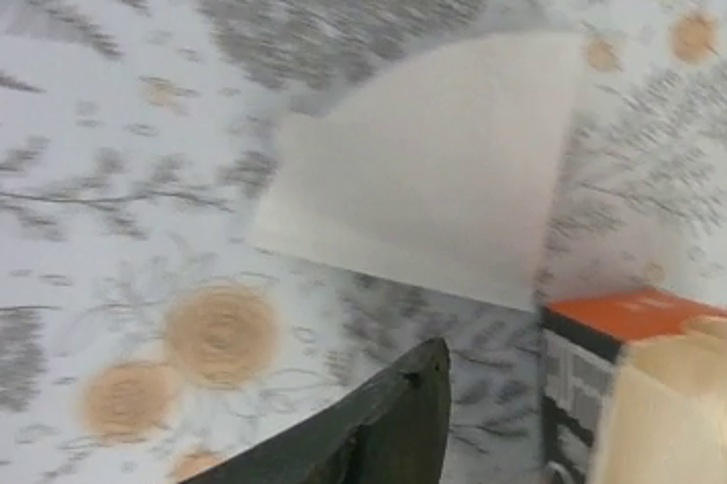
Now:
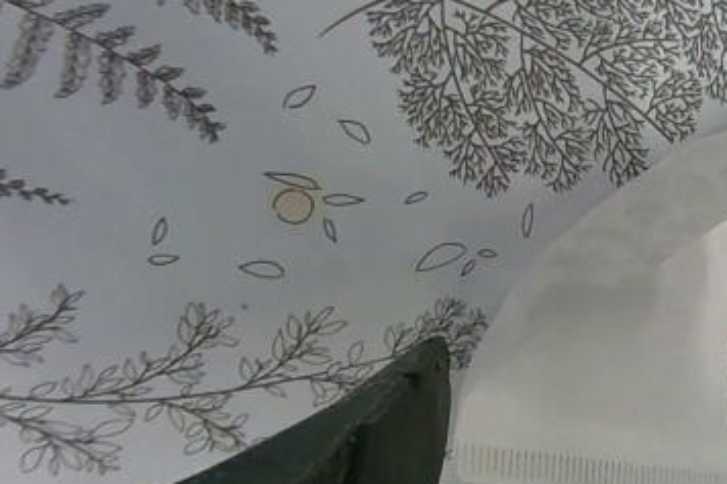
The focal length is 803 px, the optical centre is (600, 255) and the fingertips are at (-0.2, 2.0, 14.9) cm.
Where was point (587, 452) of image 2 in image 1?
[354, 252]
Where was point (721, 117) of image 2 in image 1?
[420, 46]
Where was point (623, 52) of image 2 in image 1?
[348, 9]
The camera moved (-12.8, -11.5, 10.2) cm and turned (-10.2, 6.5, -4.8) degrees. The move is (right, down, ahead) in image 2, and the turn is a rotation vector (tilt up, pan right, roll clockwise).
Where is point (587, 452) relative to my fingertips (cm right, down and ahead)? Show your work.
In image 1: (354, 252)
Lens distortion: small
With the camera's turn undone = (354, 252) rotated by (10.2, -6.5, 4.8) degrees = (252, 78)
Shift in y = 78 − 452 = -374 px
Pixels from centre = 78 − 255 = -177 px
Depth = (focal length × move down − pixels from centre × move ahead) / shift = (803 × (-11.5) − (-177) × 10.2) / (-374) = (-9234.5 − (-1805.4)) / (-374) = -7429.1 / (-374) = 19.9 cm
Right of the camera = (x − centre x) × depth / focal length = (587 − 600) × 19.9 / 803 = -0.3 cm
Down from the camera = (y − centre y) × depth / focal length = (452 − 255) × 19.9 / 803 = 4.9 cm
Offset = (right, down, depth) − fingertips = (-0.3, 4.9, 19.9) − (-0.2, 2.0, 14.9) = (-0.1, 2.9, 5.0) cm
Is that point where the fingertips would close? no
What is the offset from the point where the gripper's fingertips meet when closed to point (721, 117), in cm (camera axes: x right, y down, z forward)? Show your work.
In image 1: (420, 46)
Lens distortion: small
With the camera's turn undone = (420, 46) rotated by (10.2, -6.5, 4.8) degrees = (332, -146)
Shift in x = 332 − 721 = -389 px
Pixels from centre = 332 − 600 = -268 px
Depth = (focal length × move right − pixels from centre × move ahead) / shift = (803 × (-12.8) − (-268) × 10.2) / (-389) = (-10278.4 − (-2733.6)) / (-389) = -7544.8 / (-389) = 19.4 cm
Right of the camera = (x − centre x) × depth / focal length = (721 − 600) × 19.4 / 803 = 2.9 cm
Down from the camera = (y − centre y) × depth / focal length = (117 − 255) × 19.4 / 803 = -3.3 cm
Offset = (right, down, depth) − fingertips = (2.9, -3.3, 19.4) − (-0.2, 2.0, 14.9) = (3.1, -5.3, 4.5) cm
Is that point where the fingertips would close? no
